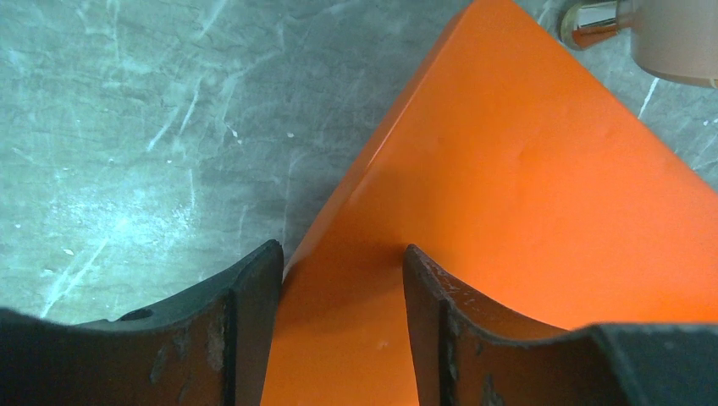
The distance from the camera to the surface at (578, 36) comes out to 197mm.
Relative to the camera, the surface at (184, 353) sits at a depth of 64mm.
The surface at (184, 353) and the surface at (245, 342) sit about 36mm from each other.
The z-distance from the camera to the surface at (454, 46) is 139mm.
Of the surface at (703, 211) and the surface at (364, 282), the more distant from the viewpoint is the surface at (703, 211).
